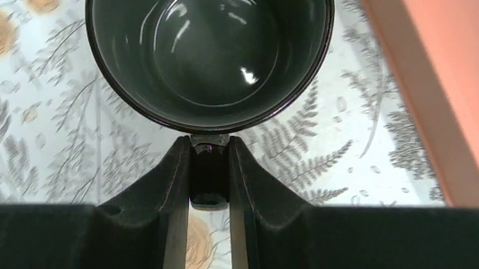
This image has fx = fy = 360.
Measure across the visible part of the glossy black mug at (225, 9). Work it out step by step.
True span ≈ 8.7 cm
Opposite edges: (85, 9), (333, 9)
Span in the image = 333 - 85 = 248 px
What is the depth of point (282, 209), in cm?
7.6
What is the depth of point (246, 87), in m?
0.156
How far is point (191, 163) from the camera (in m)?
0.122
